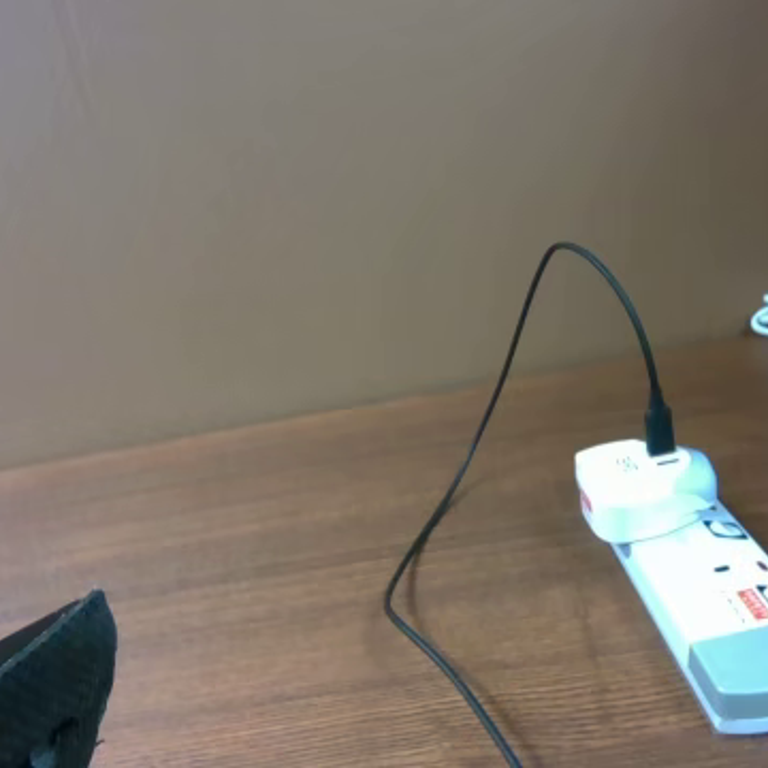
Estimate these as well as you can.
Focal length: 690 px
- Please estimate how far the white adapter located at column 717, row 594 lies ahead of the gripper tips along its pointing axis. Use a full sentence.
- Along the tool axis, the white adapter located at column 717, row 594 sits beyond the tool tip by 17.7cm.
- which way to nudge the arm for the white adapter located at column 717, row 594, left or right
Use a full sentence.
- The lateral correction needed for the white adapter located at column 717, row 594 is to the right.
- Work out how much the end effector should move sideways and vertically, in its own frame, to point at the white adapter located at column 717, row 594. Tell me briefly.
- Go 12.3cm to the right and 14.9cm down.
